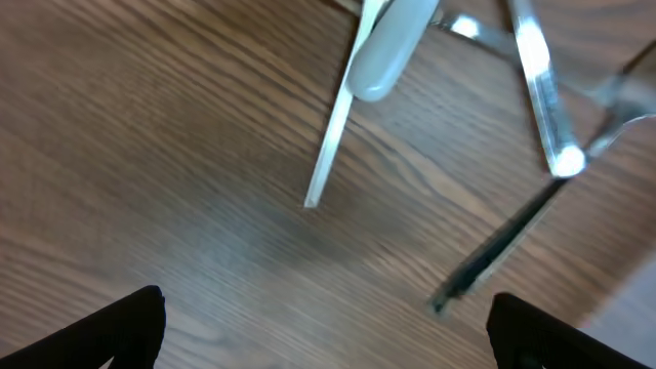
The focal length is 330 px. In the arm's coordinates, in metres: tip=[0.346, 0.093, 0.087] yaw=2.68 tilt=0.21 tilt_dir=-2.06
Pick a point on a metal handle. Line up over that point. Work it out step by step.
Metal handle: pixel (328, 154)
Spot straight below the gripper: (326, 203)
Offset right in the image ≈ 0.001 m
Offset up in the image ≈ 0.028 m
Image right, in the arm's axes = (cos(yaw), sin(yaw)) = (cos(2.68), sin(2.68)) = (-0.895, 0.445)
Image up, in the arm's axes = (-sin(yaw), cos(yaw)) = (-0.445, -0.895)
Move = offset right * image right + offset up * image up = 0.001 * (-0.895, 0.445) + 0.028 * (-0.445, -0.895) = (-0.013, -0.025) m
Target = tip + move = (0.346, 0.093) + (-0.013, -0.025) = (0.333, 0.068) m
Length of the move = sqrt((-0.013)^2 + (-0.025)^2) = 0.028 m
Already lined up (within 0.02 m)? 0.028 >= 0.02, so no
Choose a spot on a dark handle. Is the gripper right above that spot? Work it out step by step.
Dark handle: pixel (492, 255)
Spot straight below the gripper: (326, 203)
Offset right in the image ≈ 0.098 m
Offset up in the image ≈ -0.032 m
Image right, in the arm's axes = (cos(yaw), sin(yaw)) = (cos(2.68), sin(2.68)) = (-0.895, 0.445)
Image up, in the arm's axes = (-sin(yaw), cos(yaw)) = (-0.445, -0.895)
Move = offset right * image right + offset up * image up = 0.098 * (-0.895, 0.445) + (-0.032) * (-0.445, -0.895) = (-0.073, 0.072) m
Target = tip + move = (0.346, 0.093) + (-0.073, 0.072) = (0.273, 0.165) m
Length of the move = sqrt((-0.073)^2 + 0.072^2) = 0.103 m
Lined up (within 0.02 m)? 0.103 >= 0.02, so no
